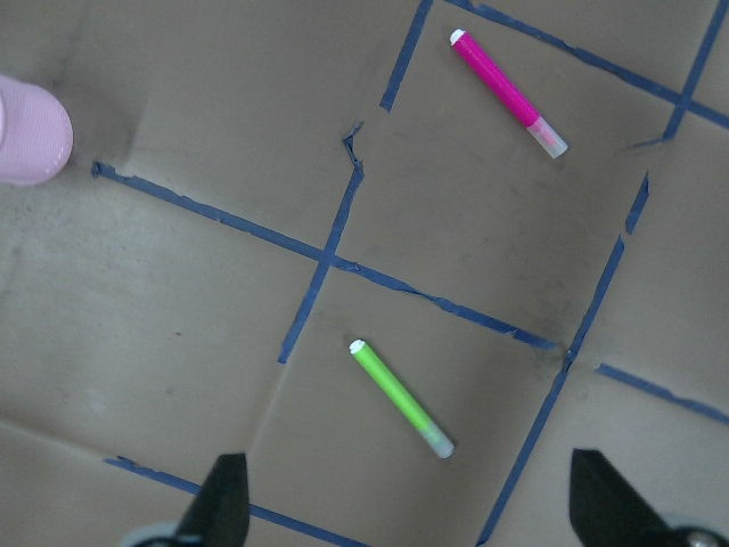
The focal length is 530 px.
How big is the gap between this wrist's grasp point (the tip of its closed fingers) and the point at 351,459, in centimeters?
34.0

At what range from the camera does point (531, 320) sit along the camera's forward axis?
47.2 centimetres

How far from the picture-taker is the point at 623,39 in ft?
1.463

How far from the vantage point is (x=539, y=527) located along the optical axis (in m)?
0.496

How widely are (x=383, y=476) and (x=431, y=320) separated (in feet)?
0.497

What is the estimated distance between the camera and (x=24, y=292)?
0.447 m

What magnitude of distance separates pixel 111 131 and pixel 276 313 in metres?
0.204

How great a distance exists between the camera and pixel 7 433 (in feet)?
1.514

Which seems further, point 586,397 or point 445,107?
point 586,397

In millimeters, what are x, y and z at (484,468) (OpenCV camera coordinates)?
(105, 184, 486)

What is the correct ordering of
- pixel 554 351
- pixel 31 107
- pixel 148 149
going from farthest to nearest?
pixel 554 351, pixel 148 149, pixel 31 107

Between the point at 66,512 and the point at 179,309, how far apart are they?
8.49 inches

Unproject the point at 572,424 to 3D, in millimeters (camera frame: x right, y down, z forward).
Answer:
(185, 142, 485)

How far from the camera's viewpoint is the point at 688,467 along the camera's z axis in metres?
0.495

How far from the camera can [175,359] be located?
1.511 feet

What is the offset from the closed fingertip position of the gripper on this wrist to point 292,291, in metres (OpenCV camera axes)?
(-0.080, -0.042, 0.299)

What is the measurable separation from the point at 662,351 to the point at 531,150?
0.220 m

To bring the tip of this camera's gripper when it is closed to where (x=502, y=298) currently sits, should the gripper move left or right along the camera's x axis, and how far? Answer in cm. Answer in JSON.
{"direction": "right", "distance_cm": 10.6}

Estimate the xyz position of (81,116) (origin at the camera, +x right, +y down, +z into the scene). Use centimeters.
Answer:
(-23.8, -12.6, 43.2)

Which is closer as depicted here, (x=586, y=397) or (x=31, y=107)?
(x=31, y=107)

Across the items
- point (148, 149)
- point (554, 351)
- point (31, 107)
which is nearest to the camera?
point (31, 107)

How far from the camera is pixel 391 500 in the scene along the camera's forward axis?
19.12 inches

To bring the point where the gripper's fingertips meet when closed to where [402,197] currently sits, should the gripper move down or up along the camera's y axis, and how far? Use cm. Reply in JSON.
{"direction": "up", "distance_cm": 12.2}

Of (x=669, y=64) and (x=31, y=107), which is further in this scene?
(x=669, y=64)

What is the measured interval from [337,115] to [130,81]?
0.172 m

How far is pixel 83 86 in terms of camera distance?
429 millimetres

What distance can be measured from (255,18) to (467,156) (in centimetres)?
20.9
